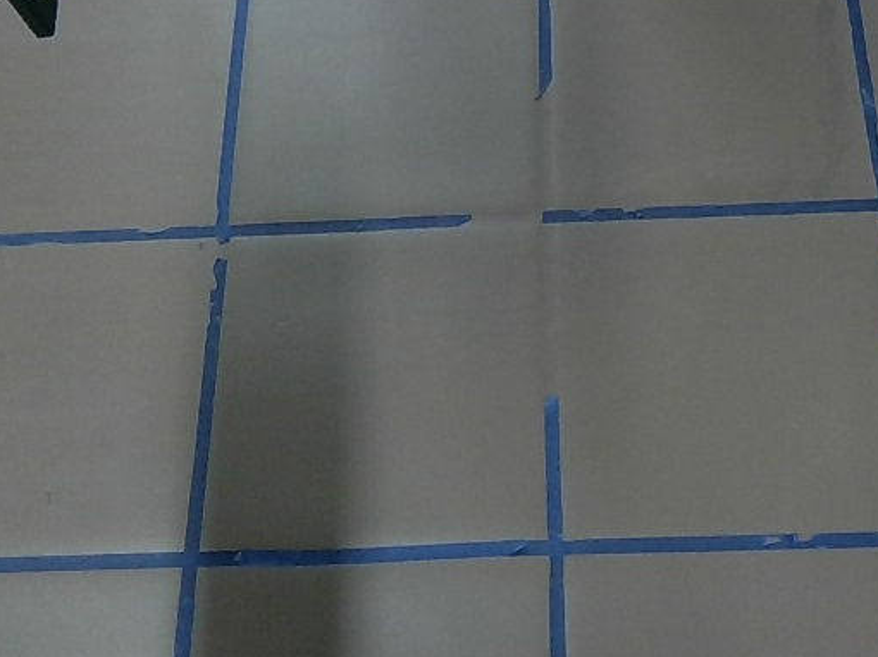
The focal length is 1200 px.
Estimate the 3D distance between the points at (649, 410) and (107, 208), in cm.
43.2
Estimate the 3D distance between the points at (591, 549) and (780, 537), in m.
0.123
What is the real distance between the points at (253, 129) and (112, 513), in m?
0.303
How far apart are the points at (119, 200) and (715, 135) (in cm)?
45.2
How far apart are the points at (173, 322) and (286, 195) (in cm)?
12.5
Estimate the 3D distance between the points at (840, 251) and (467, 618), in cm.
36.4
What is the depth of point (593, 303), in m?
0.855
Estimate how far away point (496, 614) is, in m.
0.771
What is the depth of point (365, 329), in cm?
85.8
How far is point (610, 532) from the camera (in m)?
0.788
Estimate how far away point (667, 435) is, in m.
0.811
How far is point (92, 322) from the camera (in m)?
0.870
